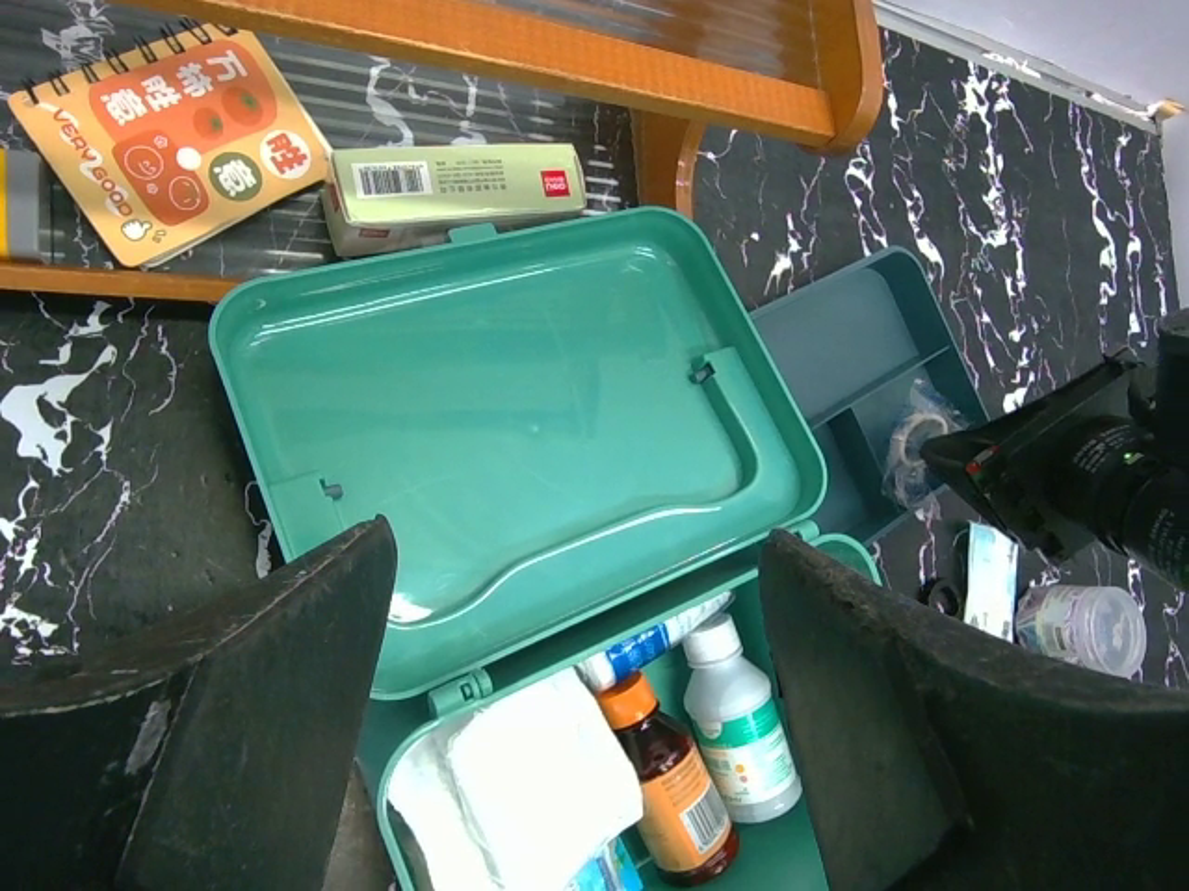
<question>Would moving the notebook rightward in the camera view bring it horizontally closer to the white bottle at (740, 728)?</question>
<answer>yes</answer>
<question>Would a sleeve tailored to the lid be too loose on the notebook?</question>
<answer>yes</answer>
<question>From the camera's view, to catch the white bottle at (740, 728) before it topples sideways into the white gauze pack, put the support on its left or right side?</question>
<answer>left</answer>
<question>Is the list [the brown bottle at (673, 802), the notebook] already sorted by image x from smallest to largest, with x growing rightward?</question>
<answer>no</answer>
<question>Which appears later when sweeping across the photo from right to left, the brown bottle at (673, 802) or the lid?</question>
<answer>the lid</answer>
